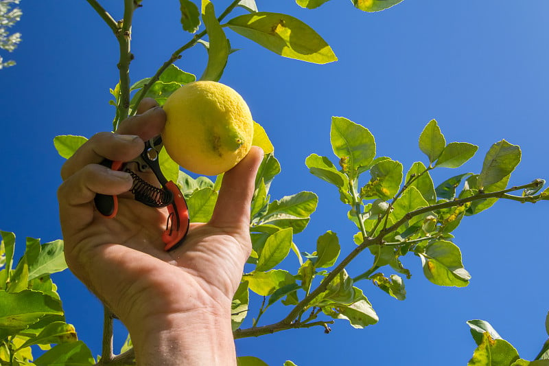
### Give me the range from the camera to the pruning shears near x=150, y=193. I need it in cm.
52.2 cm

### Whats the length of the shear spring near x=149, y=192
I need it in cm.
4.0 cm

### Edge to edge, how wide is the shear spring near x=149, y=192? I need it in cm.
1.4 cm

